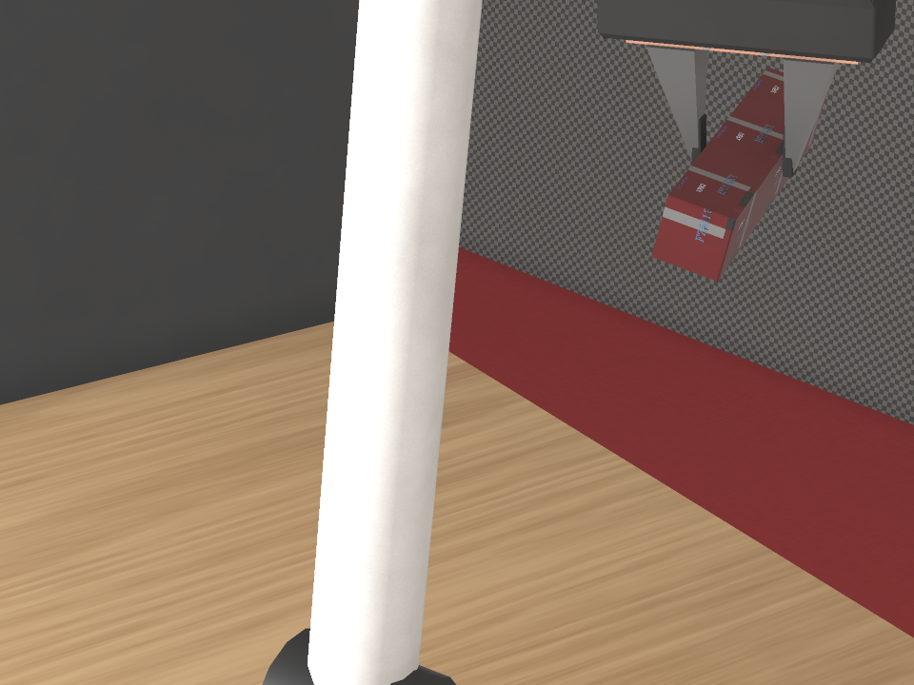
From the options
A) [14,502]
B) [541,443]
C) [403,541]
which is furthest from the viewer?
[541,443]

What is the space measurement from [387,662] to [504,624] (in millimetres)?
306

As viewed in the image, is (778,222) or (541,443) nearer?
(541,443)

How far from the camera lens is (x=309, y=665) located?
3.893 ft

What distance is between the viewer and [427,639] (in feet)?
4.745

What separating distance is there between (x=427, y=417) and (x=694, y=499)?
7.773 ft

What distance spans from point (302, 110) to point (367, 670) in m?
0.683

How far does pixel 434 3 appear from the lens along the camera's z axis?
3.462 feet

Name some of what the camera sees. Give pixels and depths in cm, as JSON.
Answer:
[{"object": "box", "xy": [728, 185], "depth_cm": 136.4}]

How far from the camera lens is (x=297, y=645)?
120.0cm

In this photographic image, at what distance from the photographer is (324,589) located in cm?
116.3

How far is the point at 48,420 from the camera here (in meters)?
1.685

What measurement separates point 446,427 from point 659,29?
41.3 cm

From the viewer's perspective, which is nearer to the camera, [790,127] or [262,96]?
[790,127]

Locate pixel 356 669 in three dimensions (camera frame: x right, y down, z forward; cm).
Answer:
(-4.7, 15.5, 116.5)

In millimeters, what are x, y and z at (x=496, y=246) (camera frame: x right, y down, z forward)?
(68, -163, 4211)

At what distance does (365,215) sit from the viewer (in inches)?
43.05

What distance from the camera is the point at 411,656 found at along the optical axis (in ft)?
3.863
